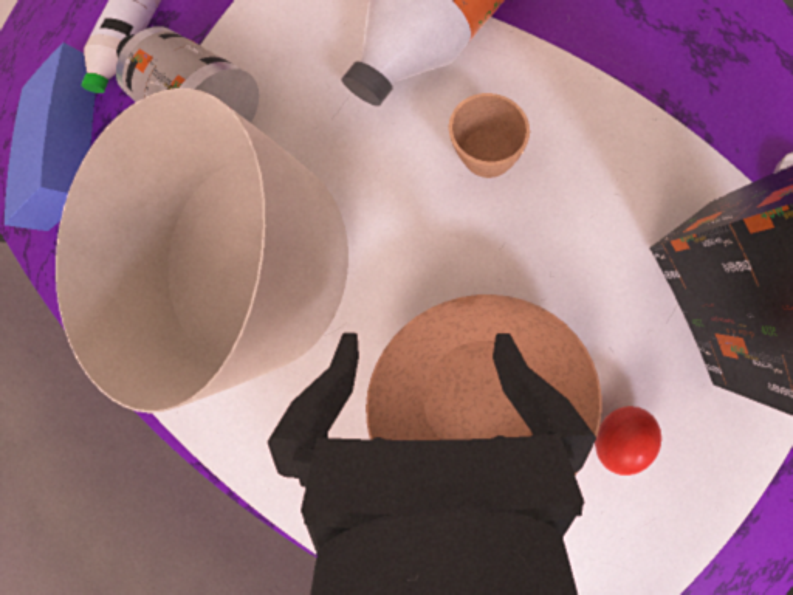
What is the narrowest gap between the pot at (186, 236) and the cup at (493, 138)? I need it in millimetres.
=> 80
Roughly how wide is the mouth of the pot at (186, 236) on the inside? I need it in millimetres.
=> 164
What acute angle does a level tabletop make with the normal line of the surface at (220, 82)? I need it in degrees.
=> 0
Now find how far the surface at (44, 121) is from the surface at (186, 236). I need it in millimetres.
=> 239
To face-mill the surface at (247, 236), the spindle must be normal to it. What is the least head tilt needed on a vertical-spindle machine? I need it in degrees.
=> 0
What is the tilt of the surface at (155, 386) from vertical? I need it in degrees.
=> 1
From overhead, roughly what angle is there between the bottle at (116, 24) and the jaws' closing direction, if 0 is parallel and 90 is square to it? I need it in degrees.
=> 76
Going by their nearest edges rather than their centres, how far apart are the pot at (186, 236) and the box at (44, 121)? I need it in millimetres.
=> 153
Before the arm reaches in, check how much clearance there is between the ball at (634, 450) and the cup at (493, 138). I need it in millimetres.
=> 156
